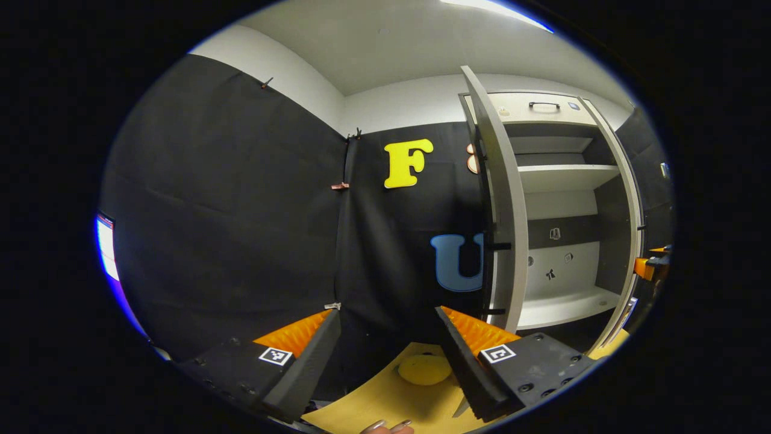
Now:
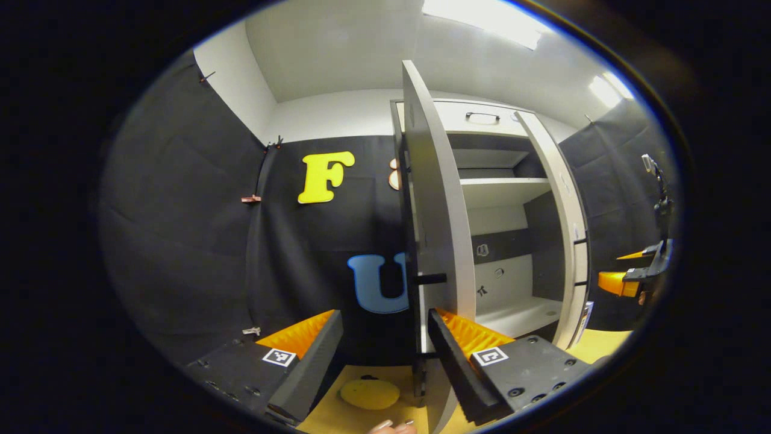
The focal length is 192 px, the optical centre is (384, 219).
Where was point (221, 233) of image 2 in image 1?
[314, 217]
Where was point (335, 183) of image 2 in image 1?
[417, 169]
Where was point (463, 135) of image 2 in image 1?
[527, 124]
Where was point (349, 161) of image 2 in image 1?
[428, 148]
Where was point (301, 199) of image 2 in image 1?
[387, 184]
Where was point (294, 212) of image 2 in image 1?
[382, 196]
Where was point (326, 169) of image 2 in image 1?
[408, 156]
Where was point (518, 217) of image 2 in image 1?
[588, 202]
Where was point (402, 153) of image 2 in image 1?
[478, 141]
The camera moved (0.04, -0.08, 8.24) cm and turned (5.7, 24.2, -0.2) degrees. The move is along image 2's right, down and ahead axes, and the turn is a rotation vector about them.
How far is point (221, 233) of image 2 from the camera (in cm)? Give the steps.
Same point in image 1: (314, 217)
Lens distortion: too large to triangulate
Depth by eye ≈ 58.5 cm
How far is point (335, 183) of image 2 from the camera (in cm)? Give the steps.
Same point in image 1: (417, 169)
Lens distortion: too large to triangulate
Depth by eye ≈ 93.6 cm
